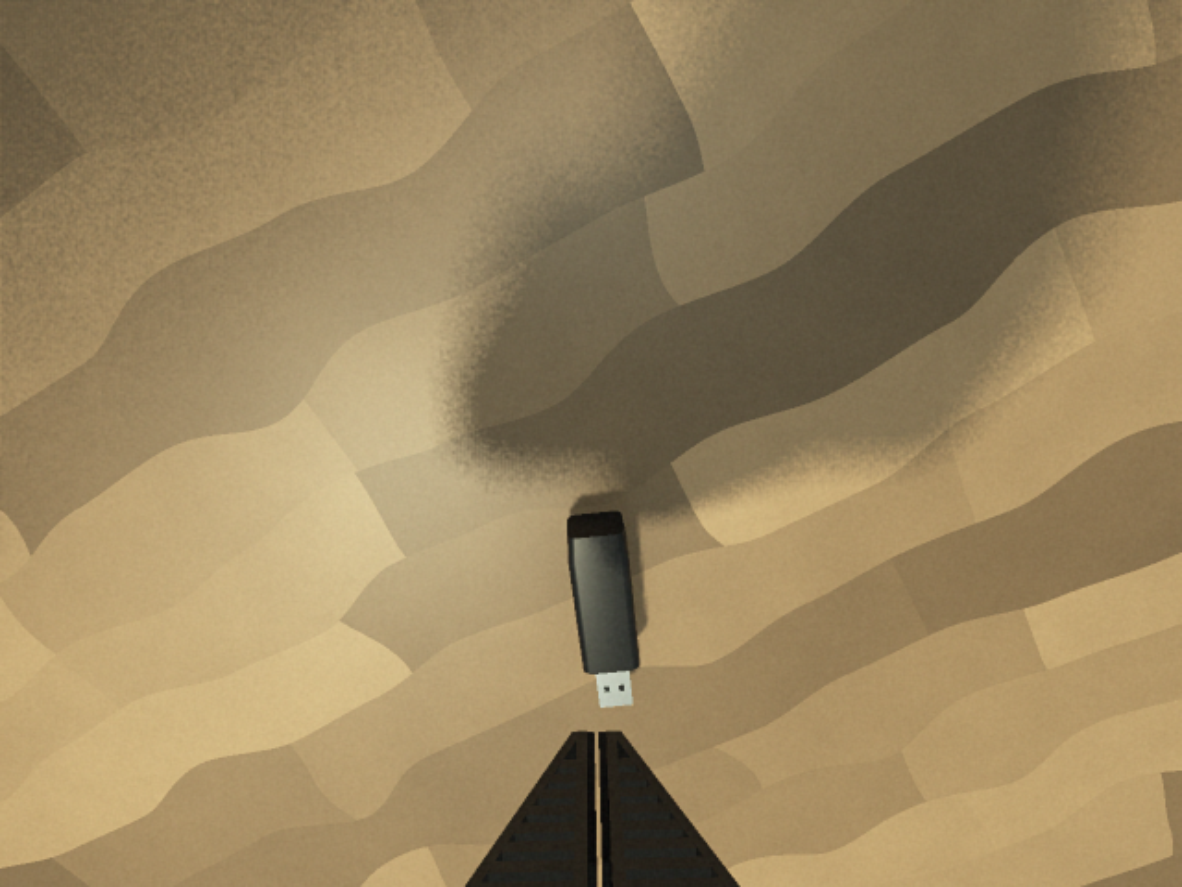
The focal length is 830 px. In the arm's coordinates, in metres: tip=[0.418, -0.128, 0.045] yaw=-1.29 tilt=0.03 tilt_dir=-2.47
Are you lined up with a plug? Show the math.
Plug: pixel (604, 603)
Spot straight below the gripper: (591, 619)
Gap right in the image ≈ 0.003 m
Gap up in the image ≈ 0.004 m
Image right, in the arm's axes = (cos(yaw), sin(yaw)) = (cos(-1.29), sin(-1.29)) = (0.277, -0.961)
Image up, in the arm's axes = (-sin(yaw), cos(yaw)) = (0.961, 0.277)
Move = gap right × image right + gap up × image up = 0.003 × (0.277, -0.961) + 0.004 × (0.961, 0.277) = (0.005, -0.002) m
Goal = tip + move = (0.418, -0.128) + (0.005, -0.002) = (0.423, -0.130) m
Distance to move = √(0.005² + (-0.002)²) = 0.005 m
Lined up (within 0.02 m)? 0.005 < 0.02, so yes
